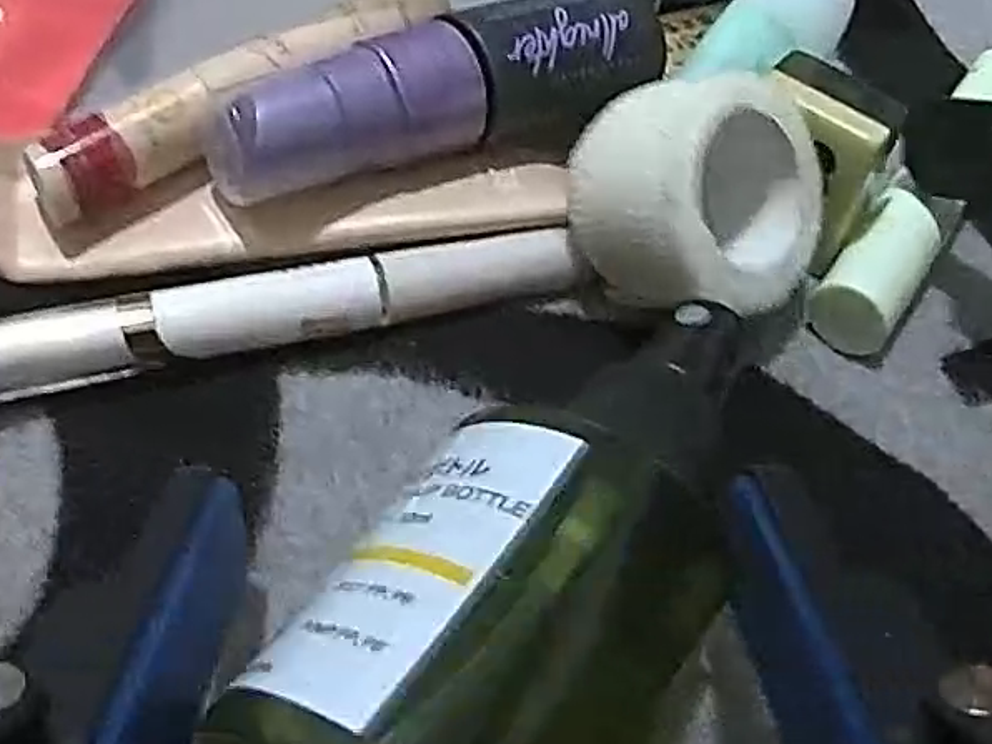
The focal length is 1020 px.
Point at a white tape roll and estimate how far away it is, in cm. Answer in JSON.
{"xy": [704, 188], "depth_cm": 15.8}
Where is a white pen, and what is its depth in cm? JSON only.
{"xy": [188, 330], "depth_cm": 15.1}
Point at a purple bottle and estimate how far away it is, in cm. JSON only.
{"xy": [438, 89], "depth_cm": 16.9}
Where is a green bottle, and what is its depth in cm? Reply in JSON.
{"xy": [488, 654], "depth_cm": 9.5}
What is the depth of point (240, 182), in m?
0.157
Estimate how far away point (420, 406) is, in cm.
15.7
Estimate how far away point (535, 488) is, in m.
0.110
